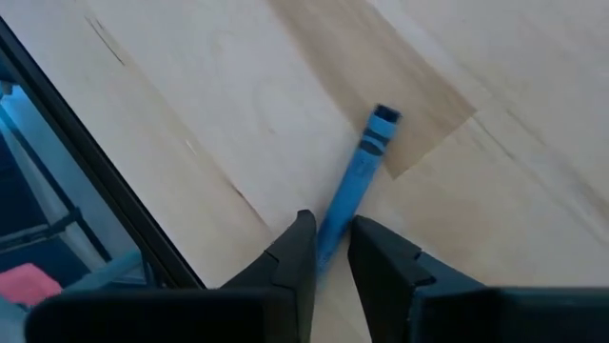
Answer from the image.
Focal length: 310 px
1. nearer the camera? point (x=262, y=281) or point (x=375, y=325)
point (x=262, y=281)
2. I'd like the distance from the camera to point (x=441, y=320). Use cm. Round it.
5
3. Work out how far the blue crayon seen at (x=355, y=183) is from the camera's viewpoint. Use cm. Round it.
10
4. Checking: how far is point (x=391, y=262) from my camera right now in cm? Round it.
7
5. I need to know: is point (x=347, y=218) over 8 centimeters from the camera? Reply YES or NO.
YES
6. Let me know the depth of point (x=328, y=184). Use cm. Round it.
10
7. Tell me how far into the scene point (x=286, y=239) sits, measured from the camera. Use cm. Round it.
8
